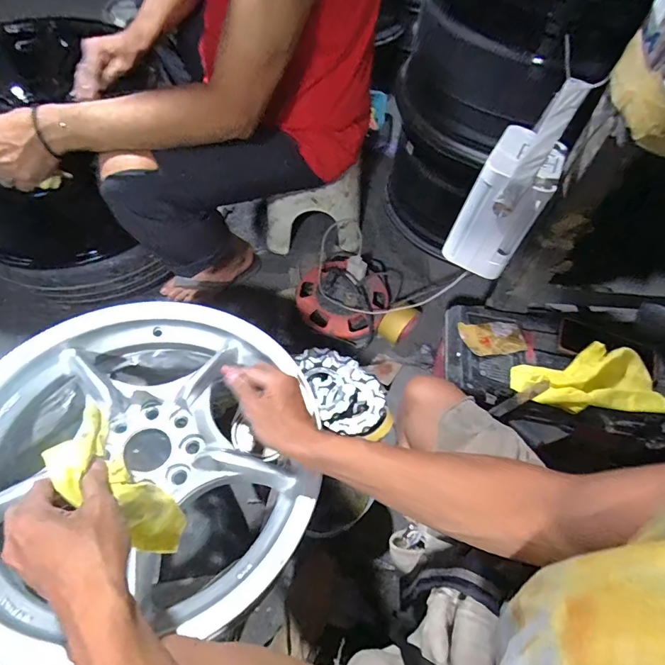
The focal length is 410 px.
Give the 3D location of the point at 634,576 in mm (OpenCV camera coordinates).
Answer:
(169, 137, 230)

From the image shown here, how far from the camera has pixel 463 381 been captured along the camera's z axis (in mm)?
685

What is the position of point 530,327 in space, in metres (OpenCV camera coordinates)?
(0.370, -0.009, 0.767)

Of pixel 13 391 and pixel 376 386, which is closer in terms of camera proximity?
pixel 13 391

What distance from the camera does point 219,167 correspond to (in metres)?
0.64

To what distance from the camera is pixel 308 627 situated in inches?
25.27

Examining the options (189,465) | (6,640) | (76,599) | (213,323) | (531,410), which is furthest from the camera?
(531,410)

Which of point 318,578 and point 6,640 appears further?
point 318,578

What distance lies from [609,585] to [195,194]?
0.67 m

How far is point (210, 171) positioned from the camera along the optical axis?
63.2cm

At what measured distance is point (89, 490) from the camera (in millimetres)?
347

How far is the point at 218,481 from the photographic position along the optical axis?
47.8 cm

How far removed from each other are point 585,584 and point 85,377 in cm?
54.8

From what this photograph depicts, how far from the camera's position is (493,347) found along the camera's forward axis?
71.0cm

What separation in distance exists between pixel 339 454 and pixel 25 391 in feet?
1.32

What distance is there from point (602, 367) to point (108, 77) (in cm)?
99.6

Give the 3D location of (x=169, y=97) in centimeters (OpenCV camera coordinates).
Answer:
(-21.2, -30.6, 53.4)

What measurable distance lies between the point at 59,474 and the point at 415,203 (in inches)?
36.20

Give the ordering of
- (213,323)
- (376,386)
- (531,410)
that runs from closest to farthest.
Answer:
(213,323) < (531,410) < (376,386)

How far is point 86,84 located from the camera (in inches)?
29.20

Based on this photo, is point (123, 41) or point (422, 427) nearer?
point (422, 427)

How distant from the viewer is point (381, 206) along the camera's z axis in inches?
44.81

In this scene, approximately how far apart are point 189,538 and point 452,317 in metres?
0.56
